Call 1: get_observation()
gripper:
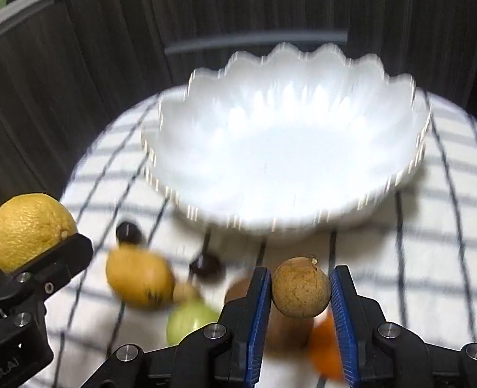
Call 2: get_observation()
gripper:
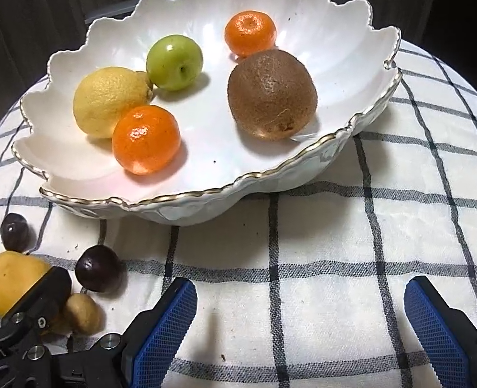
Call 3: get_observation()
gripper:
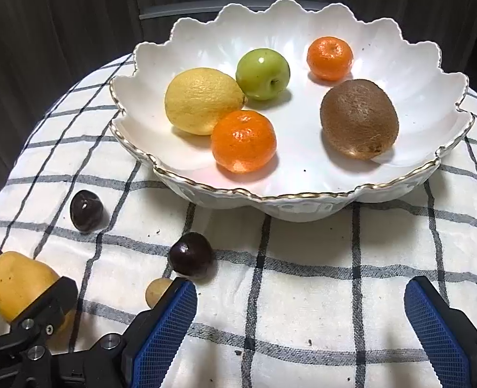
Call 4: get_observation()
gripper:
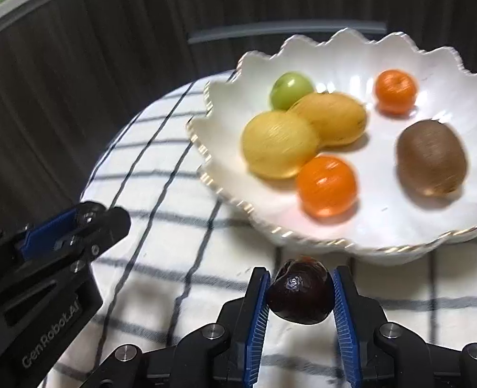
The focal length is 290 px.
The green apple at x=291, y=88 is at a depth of 270 mm.
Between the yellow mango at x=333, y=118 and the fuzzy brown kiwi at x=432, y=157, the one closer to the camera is the fuzzy brown kiwi.
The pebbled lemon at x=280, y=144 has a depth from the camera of 217 mm.
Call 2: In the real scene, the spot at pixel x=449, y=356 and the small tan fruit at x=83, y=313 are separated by 165 mm, point to point.
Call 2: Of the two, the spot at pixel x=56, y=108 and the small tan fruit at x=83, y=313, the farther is the spot at pixel x=56, y=108.
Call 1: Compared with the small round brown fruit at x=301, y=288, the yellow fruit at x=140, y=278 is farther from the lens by 112 mm.
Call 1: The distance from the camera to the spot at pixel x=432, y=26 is 590 mm.
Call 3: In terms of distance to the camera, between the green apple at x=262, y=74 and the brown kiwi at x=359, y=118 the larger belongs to the green apple.
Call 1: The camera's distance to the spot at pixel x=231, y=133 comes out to 363 mm.
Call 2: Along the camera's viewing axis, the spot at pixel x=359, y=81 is 181 mm out.
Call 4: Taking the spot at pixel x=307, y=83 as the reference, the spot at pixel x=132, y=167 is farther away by 59 mm.
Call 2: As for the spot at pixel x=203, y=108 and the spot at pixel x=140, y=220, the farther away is the spot at pixel x=203, y=108.
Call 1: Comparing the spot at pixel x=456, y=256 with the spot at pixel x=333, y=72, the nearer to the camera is the spot at pixel x=456, y=256.
